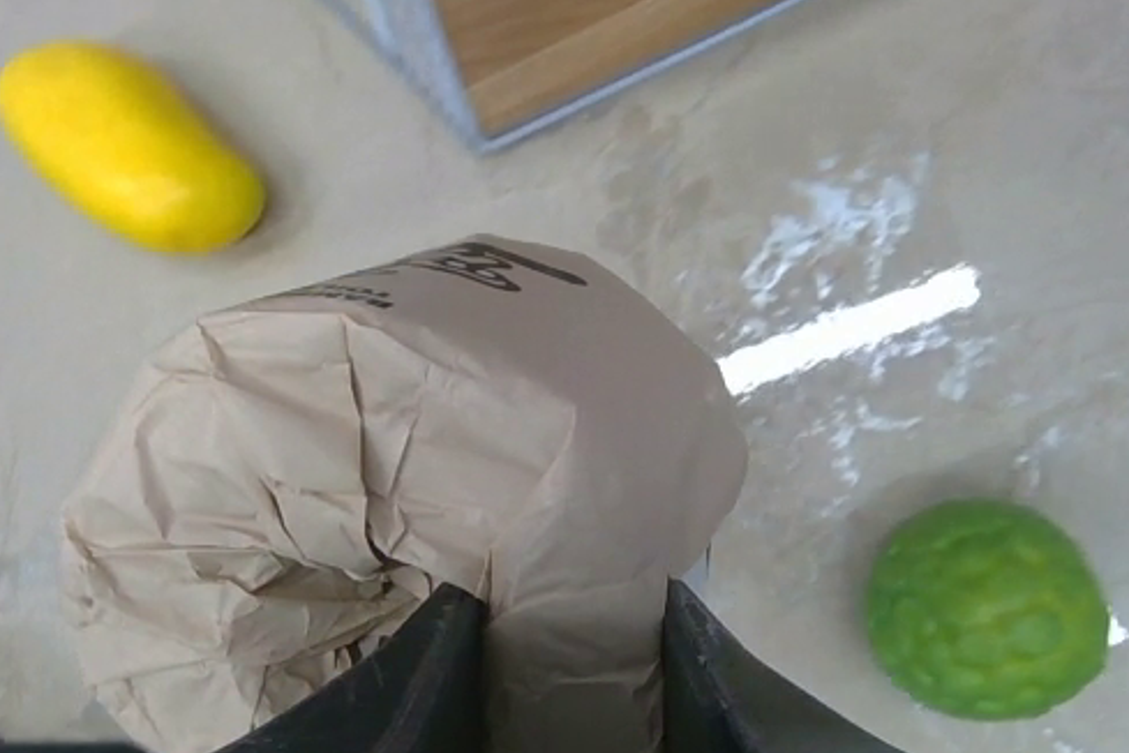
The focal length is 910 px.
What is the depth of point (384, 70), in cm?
37.9
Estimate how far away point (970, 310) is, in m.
0.331
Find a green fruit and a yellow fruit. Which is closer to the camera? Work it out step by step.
Green fruit: pixel (987, 610), depth ≈ 26.9 cm
Yellow fruit: pixel (93, 116), depth ≈ 35.1 cm
Comparison: 26.9 < 35.1
Closer to the camera: green fruit
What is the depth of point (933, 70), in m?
0.331
